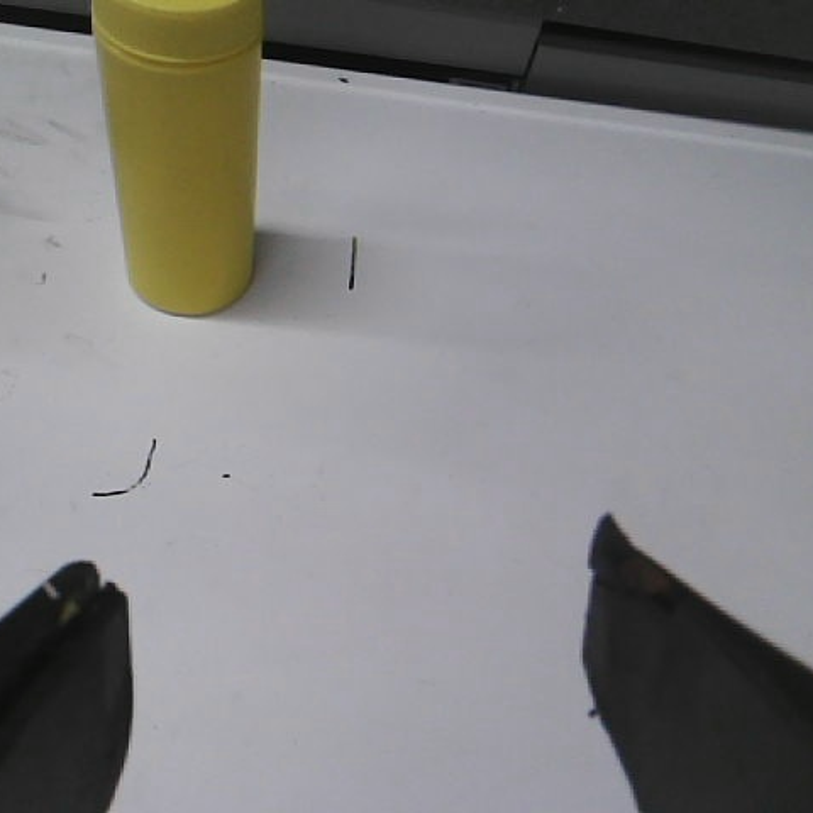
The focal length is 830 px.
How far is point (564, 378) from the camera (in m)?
0.42
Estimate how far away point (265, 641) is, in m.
0.33
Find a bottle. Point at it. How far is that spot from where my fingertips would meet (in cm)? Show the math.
Where the fingertips would meet: pixel (356, 615), depth ≈ 11.7 cm
Bottle: pixel (180, 60), depth ≈ 29.4 cm
Ahead = object depth - fingertip depth = 29.4 - 11.7 = 17.7 cm
Right of the fingertips ≈ -5.7 cm
Down from the fingertips ≈ -14.6 cm
Straight-line distance = √(ahead² + right² + down²) = √(17.7² + (-5.7)² + (-14.6)²) = 23.6 cm
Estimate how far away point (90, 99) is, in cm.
49.8
